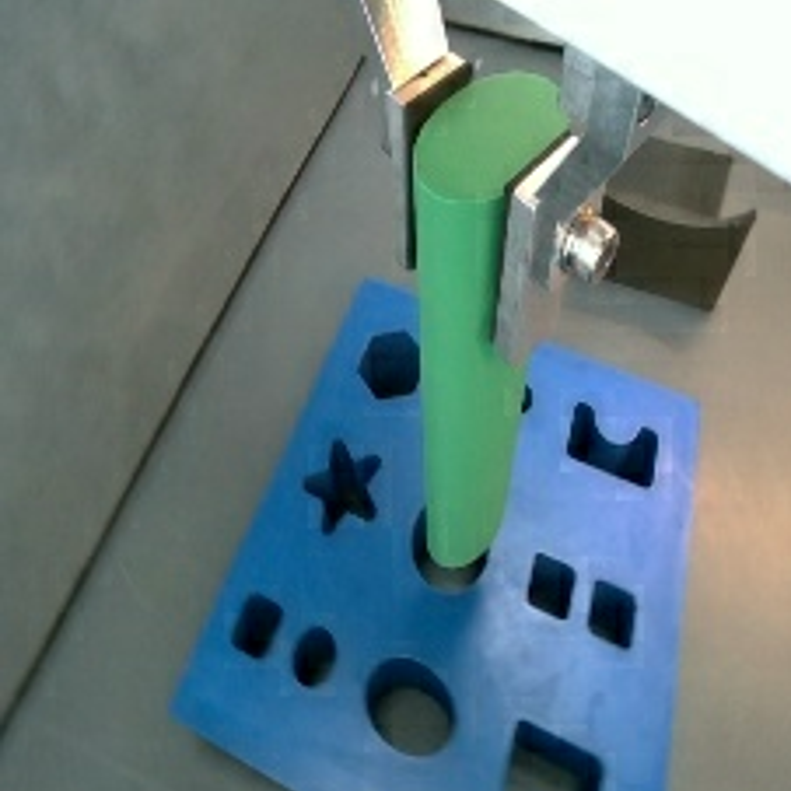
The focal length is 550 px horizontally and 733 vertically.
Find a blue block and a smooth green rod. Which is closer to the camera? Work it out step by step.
Blue block: pixel (561, 656), depth: about 27.4 cm
Smooth green rod: pixel (467, 155), depth: about 12.6 cm
Compare the depths: 12.6 < 27.4
Closer: smooth green rod
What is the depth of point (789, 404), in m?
0.395
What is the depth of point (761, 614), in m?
0.330
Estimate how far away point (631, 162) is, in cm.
47.5
